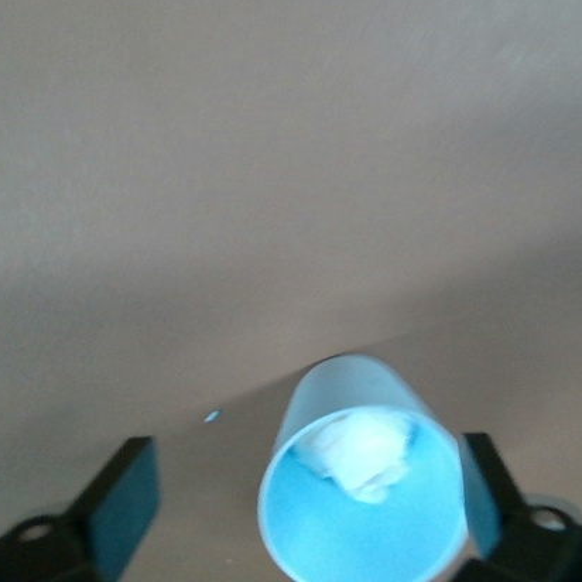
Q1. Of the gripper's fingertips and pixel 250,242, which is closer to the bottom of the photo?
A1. the gripper's fingertips

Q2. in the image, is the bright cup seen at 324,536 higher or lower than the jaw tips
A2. lower

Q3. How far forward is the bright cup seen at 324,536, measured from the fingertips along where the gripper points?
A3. 0.041 metres

